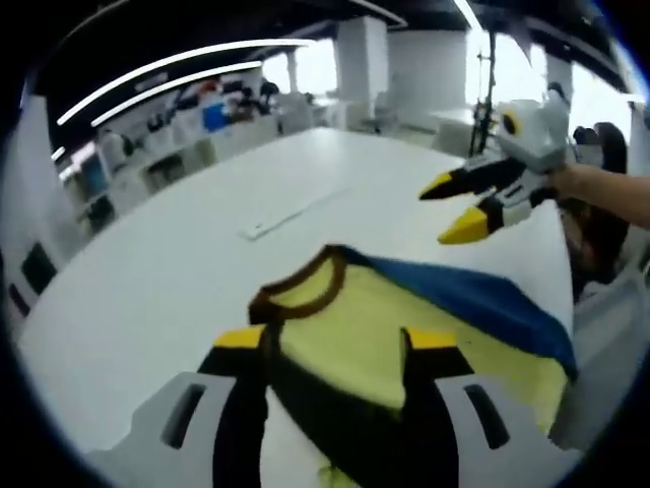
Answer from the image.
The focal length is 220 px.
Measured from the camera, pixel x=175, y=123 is 1472 millimetres away.
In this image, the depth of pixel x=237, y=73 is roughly 3877 millimetres.
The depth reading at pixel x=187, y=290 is 293 millimetres.
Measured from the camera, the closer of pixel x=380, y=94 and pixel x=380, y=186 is pixel x=380, y=186.
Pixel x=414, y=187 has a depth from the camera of 501 millimetres.
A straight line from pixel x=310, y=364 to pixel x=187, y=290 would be 241 millimetres long.
